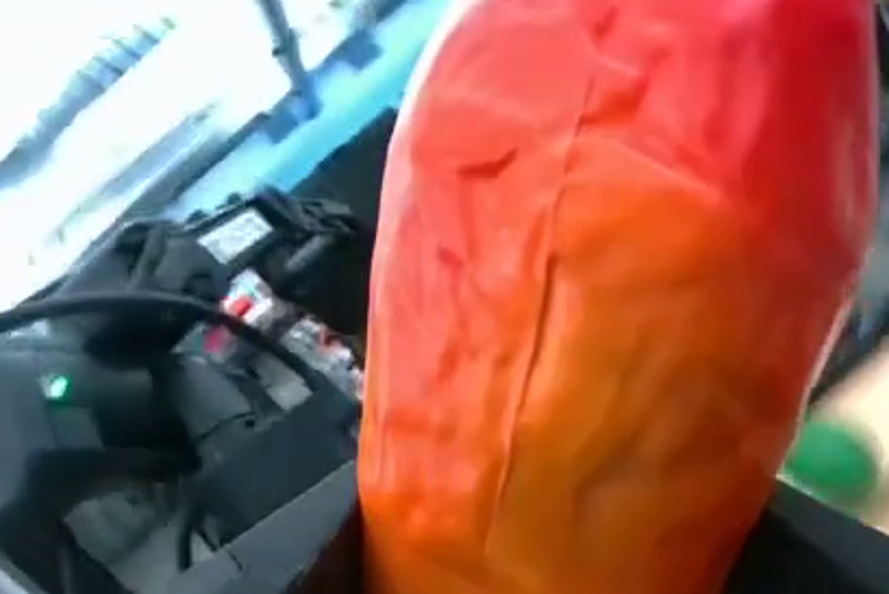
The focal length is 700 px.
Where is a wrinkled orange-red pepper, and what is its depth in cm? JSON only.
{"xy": [633, 166], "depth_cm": 6.4}
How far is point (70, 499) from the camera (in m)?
0.240
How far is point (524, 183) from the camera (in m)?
0.066
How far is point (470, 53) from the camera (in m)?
0.068
